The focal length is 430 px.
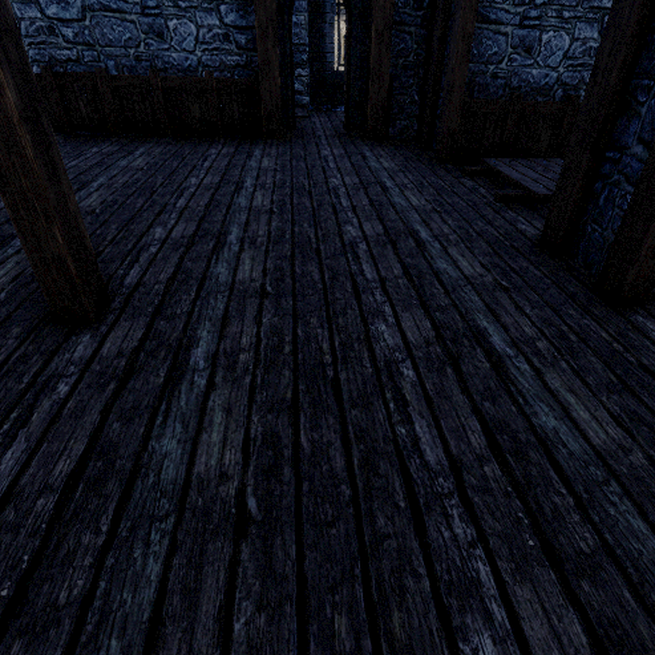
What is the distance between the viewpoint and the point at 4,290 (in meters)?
3.45

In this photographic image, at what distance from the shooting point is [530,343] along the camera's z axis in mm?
2867

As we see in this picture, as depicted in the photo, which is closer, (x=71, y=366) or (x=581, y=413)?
(x=581, y=413)

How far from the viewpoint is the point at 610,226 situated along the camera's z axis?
3.57 metres

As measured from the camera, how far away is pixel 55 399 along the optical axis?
2.40 m

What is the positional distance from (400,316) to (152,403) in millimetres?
1775

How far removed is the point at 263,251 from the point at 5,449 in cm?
261

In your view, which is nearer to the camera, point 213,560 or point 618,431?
point 213,560

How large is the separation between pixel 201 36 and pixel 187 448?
8.63m

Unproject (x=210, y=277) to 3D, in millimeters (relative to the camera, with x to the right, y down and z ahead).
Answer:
(-981, -415, 3681)

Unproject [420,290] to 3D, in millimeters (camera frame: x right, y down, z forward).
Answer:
(775, -299, 3510)

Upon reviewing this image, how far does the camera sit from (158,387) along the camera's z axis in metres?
2.48

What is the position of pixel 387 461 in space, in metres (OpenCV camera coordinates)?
(0.29, 0.66, 2.02)

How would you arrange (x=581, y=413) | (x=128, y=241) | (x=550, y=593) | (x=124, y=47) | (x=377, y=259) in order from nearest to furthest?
(x=550, y=593) < (x=581, y=413) < (x=377, y=259) < (x=128, y=241) < (x=124, y=47)

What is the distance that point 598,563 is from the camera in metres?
1.58

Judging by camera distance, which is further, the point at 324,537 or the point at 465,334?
the point at 465,334

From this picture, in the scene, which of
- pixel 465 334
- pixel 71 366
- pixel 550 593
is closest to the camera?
pixel 550 593

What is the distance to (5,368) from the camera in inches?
104

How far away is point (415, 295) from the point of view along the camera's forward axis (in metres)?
3.43

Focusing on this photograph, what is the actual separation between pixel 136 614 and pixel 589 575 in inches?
66.2

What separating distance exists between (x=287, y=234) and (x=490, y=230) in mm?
2241

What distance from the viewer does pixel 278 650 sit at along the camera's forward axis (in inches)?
53.5

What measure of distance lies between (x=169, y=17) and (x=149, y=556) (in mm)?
9268
